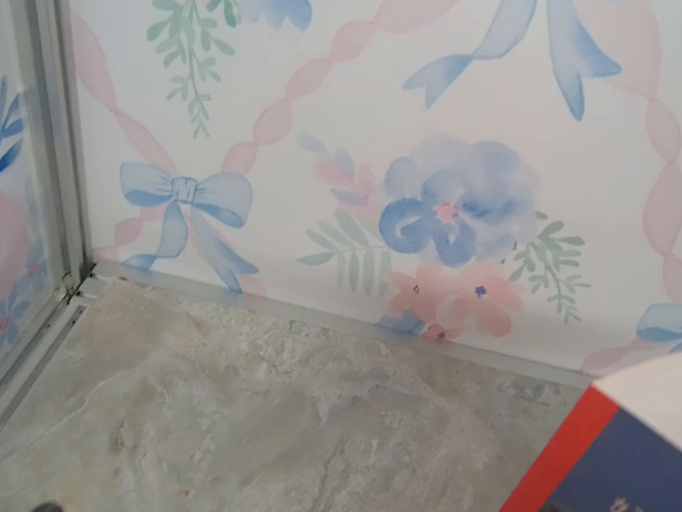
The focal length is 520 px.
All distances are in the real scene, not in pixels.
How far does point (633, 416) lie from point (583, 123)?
34.7cm

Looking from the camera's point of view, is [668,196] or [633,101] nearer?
[633,101]

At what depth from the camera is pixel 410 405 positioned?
51.0 cm

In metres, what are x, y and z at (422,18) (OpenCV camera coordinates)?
(0.066, -0.185, 0.429)

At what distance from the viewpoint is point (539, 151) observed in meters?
0.486

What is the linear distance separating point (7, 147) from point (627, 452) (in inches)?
19.58

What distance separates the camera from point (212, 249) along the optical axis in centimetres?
57.3

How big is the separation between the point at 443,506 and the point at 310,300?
242 millimetres

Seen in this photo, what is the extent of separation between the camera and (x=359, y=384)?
516 mm

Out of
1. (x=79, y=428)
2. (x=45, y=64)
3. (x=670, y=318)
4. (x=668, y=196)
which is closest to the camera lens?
(x=79, y=428)

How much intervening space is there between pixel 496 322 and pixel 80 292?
0.458 metres

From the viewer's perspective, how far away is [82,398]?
0.438 m

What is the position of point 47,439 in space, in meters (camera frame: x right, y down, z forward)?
(-0.236, 0.137, 0.406)

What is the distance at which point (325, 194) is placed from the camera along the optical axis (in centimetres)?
52.6

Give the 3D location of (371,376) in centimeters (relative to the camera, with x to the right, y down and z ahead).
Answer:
(2.8, 11.1, 52.6)

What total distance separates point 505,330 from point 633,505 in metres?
0.413

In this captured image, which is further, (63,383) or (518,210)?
(518,210)

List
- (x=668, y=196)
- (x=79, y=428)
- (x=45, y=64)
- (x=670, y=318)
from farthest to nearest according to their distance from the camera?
1. (x=670, y=318)
2. (x=668, y=196)
3. (x=45, y=64)
4. (x=79, y=428)

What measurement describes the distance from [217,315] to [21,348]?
0.191 metres

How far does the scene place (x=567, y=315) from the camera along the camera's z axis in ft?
1.908

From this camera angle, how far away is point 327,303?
1.951 ft

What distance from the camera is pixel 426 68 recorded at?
0.451 meters

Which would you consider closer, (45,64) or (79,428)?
(79,428)
